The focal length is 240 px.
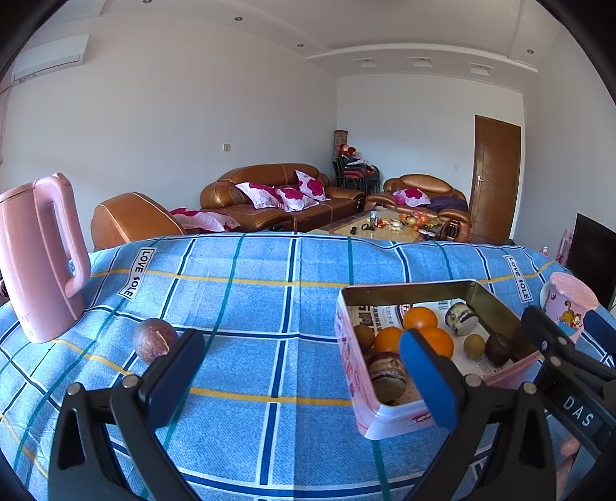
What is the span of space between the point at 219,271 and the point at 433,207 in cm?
327.2

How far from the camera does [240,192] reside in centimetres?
221.9

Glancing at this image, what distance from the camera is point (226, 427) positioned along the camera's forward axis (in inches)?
5.50

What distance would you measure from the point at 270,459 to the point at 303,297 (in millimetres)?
193

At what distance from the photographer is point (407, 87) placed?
297.7 centimetres

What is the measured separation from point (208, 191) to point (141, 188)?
2.360ft

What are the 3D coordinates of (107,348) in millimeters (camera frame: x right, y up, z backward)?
(-217, -95, -186)

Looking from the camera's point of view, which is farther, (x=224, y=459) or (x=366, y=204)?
(x=366, y=204)

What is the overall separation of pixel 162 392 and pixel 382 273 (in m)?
0.285

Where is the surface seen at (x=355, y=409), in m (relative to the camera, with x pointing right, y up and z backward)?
(0.042, -0.114, -0.156)

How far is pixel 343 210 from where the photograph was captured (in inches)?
112.69

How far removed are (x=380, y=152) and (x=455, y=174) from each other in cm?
139.5

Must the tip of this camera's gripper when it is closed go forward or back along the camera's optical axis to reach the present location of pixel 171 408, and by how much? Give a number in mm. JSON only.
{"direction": "back", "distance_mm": 66}

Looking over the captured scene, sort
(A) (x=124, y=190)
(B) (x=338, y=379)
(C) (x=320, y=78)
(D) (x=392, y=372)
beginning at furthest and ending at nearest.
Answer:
1. (C) (x=320, y=78)
2. (A) (x=124, y=190)
3. (B) (x=338, y=379)
4. (D) (x=392, y=372)

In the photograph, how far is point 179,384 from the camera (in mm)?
75

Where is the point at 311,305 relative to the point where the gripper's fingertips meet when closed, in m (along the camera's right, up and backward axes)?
(0.013, -0.015, -0.150)

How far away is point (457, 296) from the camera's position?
26.9 centimetres

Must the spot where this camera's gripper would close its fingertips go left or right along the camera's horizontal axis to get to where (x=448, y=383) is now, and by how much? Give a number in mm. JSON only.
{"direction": "right", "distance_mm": 52}

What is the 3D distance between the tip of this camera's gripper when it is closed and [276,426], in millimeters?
88

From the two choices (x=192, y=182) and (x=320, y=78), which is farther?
(x=320, y=78)

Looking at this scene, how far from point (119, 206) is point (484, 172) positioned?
4.551 m

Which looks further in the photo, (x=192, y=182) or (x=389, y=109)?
(x=389, y=109)

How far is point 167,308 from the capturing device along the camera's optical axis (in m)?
0.261

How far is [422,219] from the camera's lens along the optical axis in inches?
68.78

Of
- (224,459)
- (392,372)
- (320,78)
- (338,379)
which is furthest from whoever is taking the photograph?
(320,78)

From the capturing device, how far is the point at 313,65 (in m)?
2.971

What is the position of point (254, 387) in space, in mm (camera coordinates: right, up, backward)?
(-40, -105, -179)
